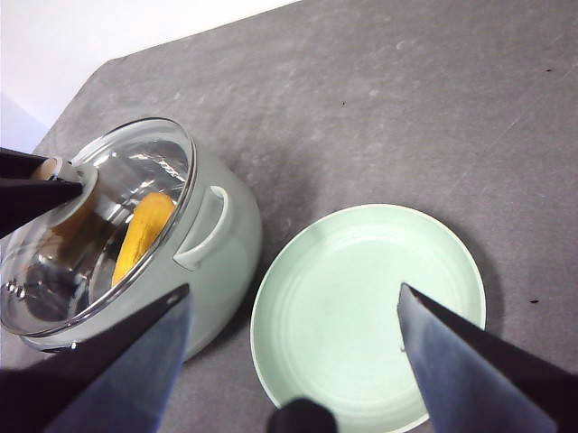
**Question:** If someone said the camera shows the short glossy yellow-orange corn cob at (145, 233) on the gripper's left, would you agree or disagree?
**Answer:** Agree

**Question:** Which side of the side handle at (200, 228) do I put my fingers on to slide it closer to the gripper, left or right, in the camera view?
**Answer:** Left

